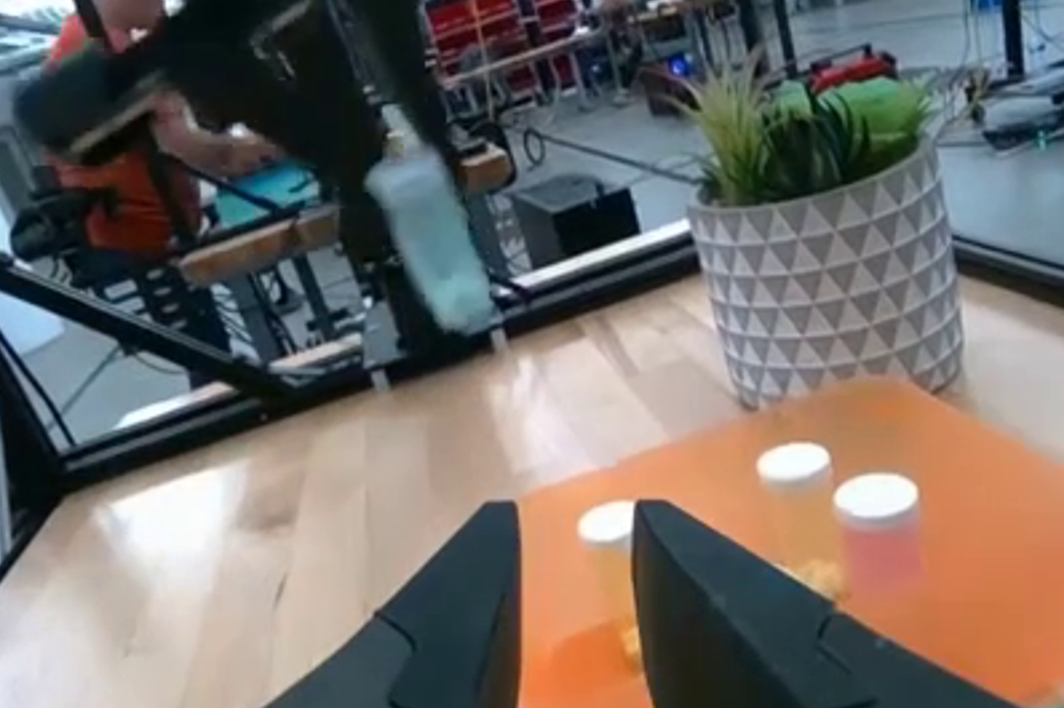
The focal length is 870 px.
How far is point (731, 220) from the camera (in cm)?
45.1
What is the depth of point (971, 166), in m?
3.615
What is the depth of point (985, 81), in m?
3.658
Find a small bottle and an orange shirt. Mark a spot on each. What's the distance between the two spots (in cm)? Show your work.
Small bottle: pixel (875, 500), depth: about 29.2 cm
Orange shirt: pixel (132, 231), depth: about 199.7 cm
Difference in the image plane: about 107.0 cm
Depth difference = 199.7 - 29.2 = 170.5 cm
Straight-line distance = sqrt(difference in the image plane^2 + depth difference^2) = sqrt(107.0^2 + 170.5^2) = 201.3 cm
